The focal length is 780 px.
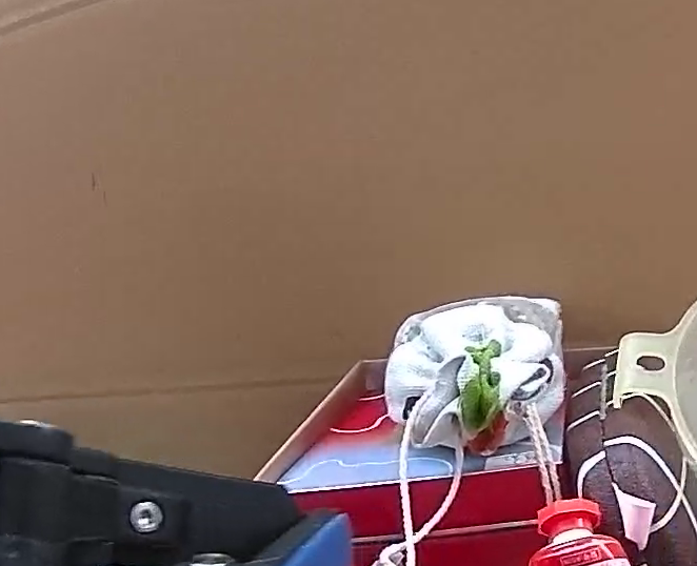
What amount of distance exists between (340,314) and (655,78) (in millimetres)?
188

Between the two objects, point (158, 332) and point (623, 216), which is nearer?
point (623, 216)

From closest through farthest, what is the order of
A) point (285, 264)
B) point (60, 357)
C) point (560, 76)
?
point (560, 76) → point (285, 264) → point (60, 357)

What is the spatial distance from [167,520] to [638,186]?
11.30 inches

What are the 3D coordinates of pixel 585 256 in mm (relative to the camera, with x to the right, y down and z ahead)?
(109, -13, 353)

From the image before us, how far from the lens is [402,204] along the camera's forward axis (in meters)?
0.372

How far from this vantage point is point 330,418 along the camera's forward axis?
0.323 meters

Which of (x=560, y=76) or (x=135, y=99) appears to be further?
(x=135, y=99)

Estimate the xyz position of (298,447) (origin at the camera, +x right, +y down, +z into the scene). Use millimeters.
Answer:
(-20, 60, 289)

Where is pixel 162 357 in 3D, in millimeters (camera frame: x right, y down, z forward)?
(-103, 39, 424)

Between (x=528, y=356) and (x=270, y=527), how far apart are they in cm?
13.8

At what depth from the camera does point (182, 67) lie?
0.389m

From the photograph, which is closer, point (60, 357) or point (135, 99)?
point (135, 99)

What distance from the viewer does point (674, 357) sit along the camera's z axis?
0.765 feet

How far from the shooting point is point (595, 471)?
8.36 inches

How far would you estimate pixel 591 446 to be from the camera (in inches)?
8.78

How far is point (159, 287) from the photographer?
0.417 m

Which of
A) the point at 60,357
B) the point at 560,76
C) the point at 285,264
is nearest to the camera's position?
the point at 560,76

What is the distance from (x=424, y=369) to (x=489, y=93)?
15.5 cm

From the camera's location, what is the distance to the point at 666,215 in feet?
1.115

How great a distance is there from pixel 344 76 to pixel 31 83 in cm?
19.0

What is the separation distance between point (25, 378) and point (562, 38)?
0.360m

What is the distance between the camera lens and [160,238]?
16.17 inches
